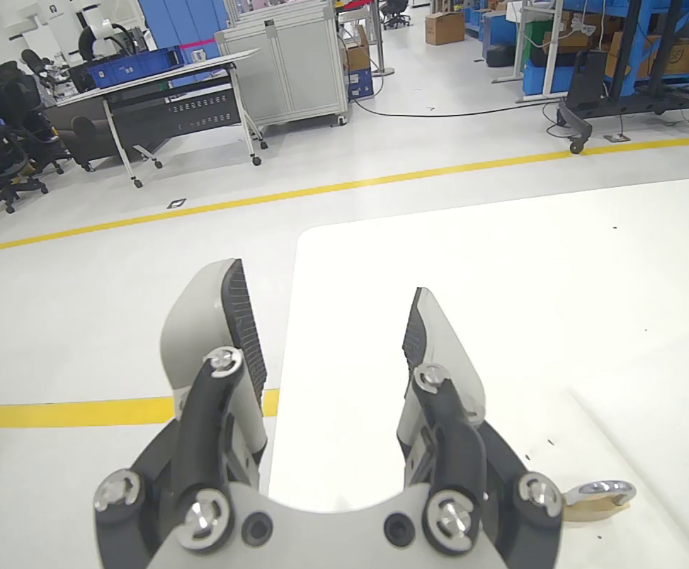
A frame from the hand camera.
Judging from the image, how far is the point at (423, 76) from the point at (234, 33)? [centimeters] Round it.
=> approximately 199cm
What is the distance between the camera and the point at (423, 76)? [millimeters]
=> approximately 3548mm
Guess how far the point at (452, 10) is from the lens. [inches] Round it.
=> approximately 182in
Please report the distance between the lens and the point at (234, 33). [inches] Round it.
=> approximately 97in
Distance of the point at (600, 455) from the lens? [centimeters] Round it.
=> approximately 25cm
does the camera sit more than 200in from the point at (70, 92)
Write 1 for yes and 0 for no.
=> 0
